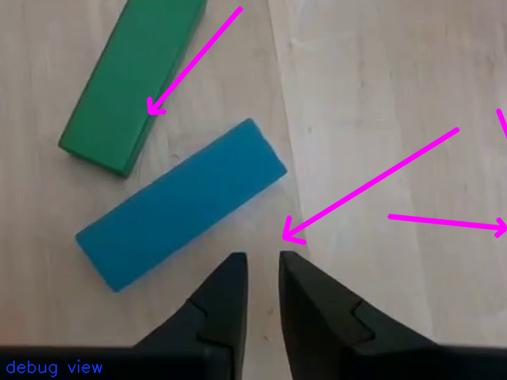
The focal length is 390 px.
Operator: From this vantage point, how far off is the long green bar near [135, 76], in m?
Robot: 0.129
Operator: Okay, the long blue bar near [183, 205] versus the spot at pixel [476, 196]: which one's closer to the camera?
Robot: long blue bar near [183, 205]
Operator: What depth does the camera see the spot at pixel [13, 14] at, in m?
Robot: 0.136
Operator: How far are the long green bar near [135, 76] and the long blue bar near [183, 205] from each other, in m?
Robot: 0.046
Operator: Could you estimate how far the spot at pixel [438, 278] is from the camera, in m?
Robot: 0.159
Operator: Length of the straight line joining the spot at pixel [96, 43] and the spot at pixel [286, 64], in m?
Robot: 0.073
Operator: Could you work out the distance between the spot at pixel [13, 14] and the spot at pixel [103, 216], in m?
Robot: 0.084
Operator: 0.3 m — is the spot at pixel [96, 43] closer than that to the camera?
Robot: yes
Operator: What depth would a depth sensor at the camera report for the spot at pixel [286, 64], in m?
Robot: 0.155
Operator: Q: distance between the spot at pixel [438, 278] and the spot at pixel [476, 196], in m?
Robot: 0.038
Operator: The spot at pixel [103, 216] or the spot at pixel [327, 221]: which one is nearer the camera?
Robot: spot at pixel [103, 216]
